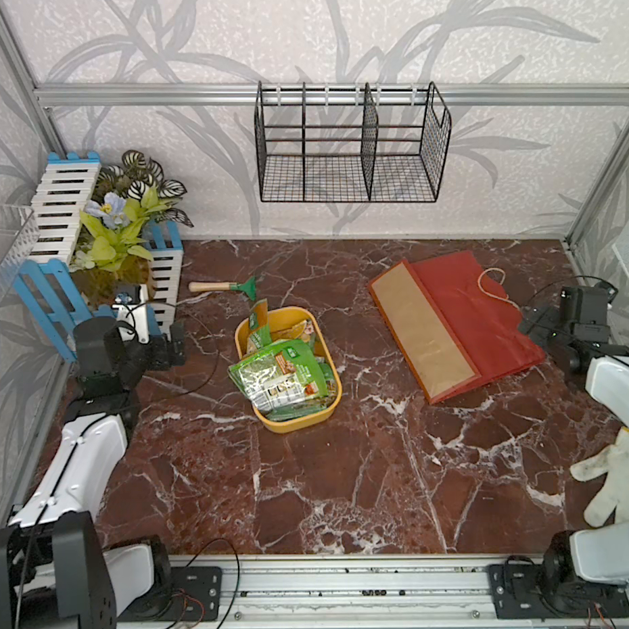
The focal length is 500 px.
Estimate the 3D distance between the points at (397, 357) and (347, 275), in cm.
23.7
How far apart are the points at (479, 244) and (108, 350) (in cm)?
90.7
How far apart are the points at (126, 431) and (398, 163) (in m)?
0.795
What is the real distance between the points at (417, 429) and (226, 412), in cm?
36.0
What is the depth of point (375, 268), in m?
1.182
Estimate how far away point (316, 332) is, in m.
0.980
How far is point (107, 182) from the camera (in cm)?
101.0
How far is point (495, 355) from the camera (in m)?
0.994
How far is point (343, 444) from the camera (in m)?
0.909
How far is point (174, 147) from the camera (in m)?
1.077
